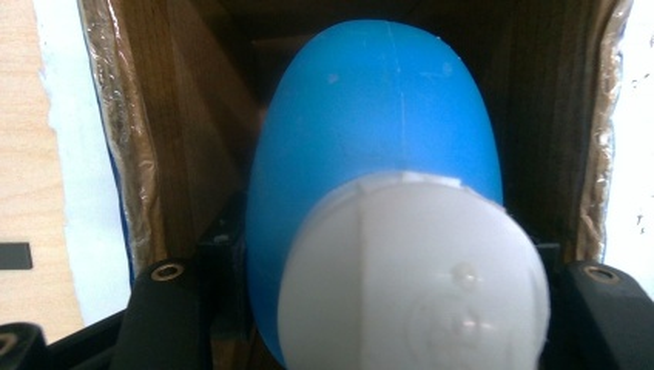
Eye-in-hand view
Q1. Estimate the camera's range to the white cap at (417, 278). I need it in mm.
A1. 56 millimeters

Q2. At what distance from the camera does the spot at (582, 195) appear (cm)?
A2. 7.1 centimeters

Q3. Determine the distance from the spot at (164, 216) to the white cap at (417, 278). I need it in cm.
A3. 5.5 centimeters

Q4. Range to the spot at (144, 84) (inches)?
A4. 2.7 inches

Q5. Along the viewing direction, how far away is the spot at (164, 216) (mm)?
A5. 74 millimeters

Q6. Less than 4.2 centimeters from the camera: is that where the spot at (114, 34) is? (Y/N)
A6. N

